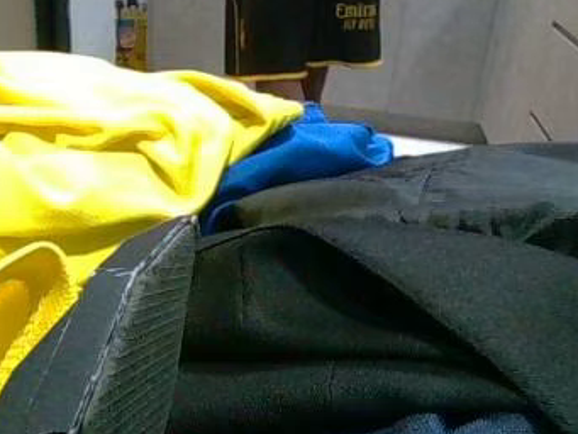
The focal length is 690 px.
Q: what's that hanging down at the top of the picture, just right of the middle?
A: black shorts with yellow trim
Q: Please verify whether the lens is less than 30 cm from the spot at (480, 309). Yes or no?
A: Yes
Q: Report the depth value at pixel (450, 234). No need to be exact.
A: 12 cm
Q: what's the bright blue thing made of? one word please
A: fabric
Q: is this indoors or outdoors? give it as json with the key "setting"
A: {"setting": "indoors"}
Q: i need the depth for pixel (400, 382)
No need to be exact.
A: 10 cm
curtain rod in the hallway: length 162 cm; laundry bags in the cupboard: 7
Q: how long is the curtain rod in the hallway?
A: 162 cm
